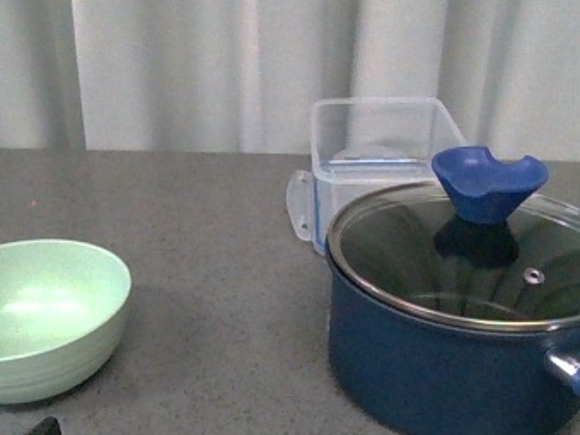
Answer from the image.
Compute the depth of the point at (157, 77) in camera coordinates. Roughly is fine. It's 77 cm away.
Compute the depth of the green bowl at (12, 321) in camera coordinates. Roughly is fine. It's 45 cm away.
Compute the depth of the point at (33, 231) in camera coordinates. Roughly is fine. It's 61 cm away.
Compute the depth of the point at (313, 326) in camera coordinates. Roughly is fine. It's 47 cm away.
